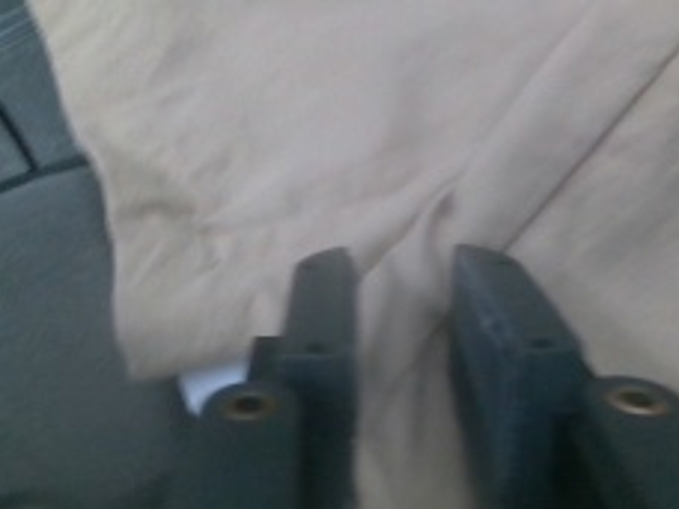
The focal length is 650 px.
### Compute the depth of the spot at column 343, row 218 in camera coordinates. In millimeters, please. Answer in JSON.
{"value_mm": 125}

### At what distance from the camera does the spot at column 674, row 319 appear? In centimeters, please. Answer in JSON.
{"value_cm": 10.2}

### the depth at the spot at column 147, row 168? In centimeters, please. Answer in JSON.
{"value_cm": 14.7}

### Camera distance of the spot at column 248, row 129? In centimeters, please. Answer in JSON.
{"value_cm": 15.1}

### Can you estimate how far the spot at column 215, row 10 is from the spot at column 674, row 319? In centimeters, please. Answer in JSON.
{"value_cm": 13.1}

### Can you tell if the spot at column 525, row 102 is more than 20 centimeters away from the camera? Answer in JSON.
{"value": false}

